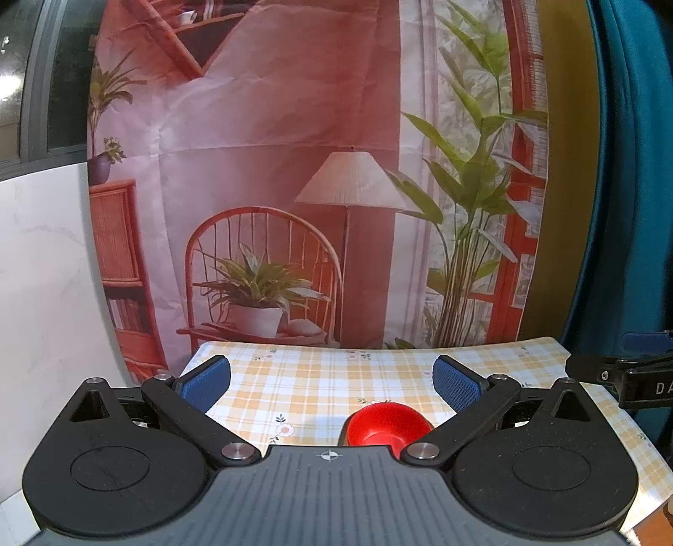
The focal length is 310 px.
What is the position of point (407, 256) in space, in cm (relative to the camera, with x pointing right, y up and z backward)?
(18.3, 6.2, -72.8)

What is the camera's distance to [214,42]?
55.1 cm

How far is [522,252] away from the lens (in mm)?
698

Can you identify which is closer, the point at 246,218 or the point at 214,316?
the point at 246,218

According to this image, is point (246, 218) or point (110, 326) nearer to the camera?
point (246, 218)

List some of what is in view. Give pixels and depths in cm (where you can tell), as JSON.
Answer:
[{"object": "red bowl", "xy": [389, 426], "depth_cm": 43.6}, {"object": "white marble wall", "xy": [42, 294]}]

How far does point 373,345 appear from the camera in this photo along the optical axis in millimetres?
828

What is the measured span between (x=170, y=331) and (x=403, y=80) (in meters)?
0.913

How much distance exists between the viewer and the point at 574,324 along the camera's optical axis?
2.564 ft

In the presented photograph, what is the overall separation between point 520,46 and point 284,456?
0.912 metres

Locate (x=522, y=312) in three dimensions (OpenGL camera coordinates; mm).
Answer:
(533, -81, -755)

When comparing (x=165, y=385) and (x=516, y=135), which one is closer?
(x=165, y=385)

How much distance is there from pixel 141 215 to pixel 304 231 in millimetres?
451

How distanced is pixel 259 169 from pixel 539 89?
0.733 m

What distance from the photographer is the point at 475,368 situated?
2.109 ft

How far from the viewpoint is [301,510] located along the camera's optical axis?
44 millimetres

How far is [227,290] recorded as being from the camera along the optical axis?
0.787 meters

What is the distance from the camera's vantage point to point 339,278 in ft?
2.489
